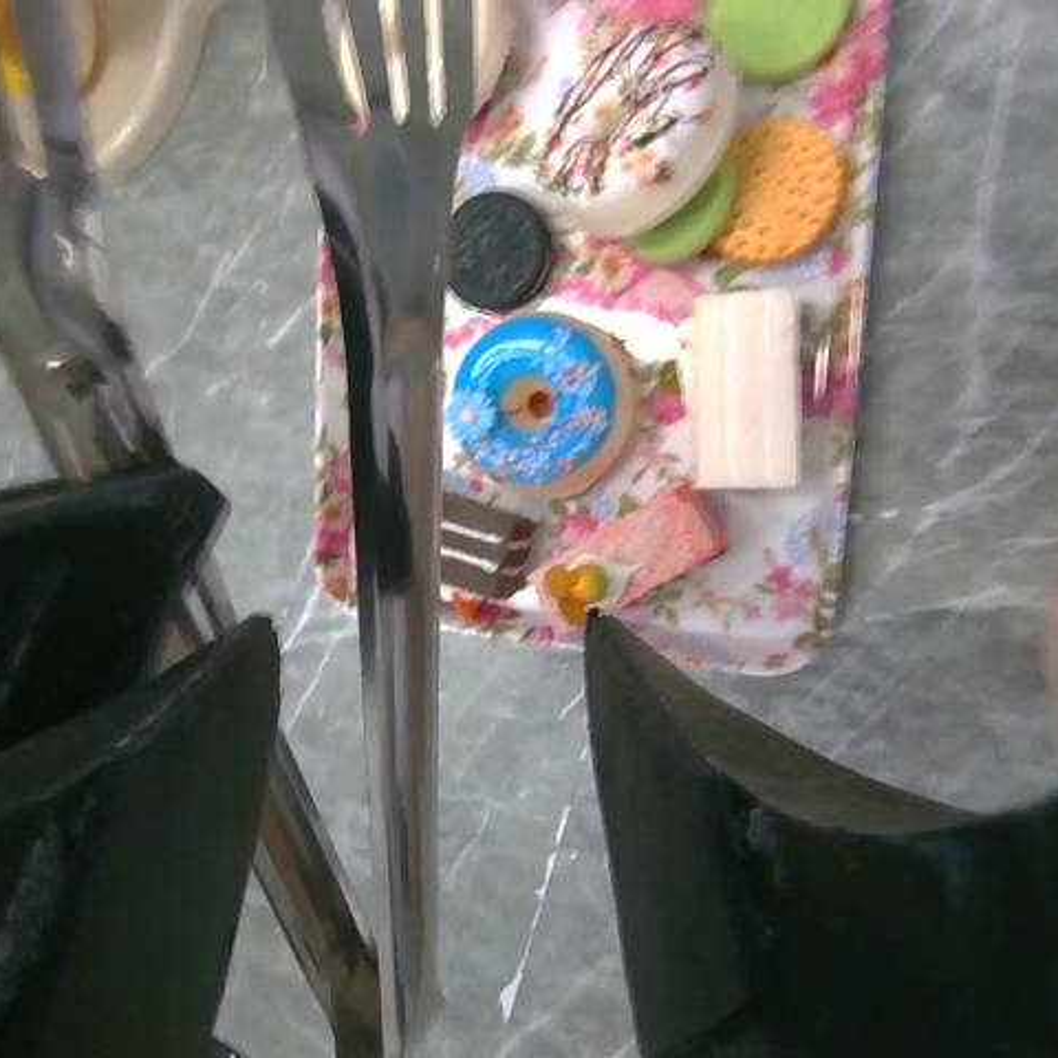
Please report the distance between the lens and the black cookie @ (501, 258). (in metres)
0.332 metres
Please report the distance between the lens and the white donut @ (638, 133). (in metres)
0.267 metres
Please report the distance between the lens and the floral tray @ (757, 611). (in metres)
0.318 metres
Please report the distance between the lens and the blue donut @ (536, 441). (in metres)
0.314 metres
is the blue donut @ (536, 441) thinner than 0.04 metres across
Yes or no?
no
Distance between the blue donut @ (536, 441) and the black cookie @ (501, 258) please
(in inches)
3.0 inches
